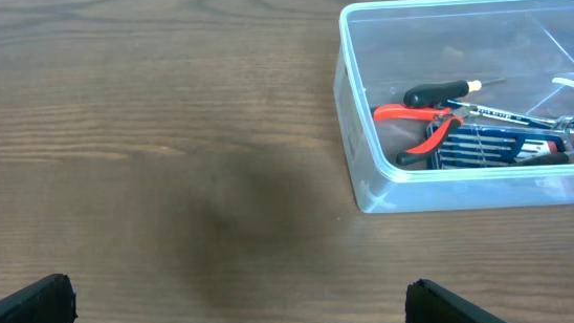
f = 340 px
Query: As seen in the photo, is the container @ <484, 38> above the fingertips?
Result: Yes
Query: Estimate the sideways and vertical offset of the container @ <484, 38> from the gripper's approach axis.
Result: Right 25.3 cm; up 4.6 cm
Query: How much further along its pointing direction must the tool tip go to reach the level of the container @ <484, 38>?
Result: 30.7 cm
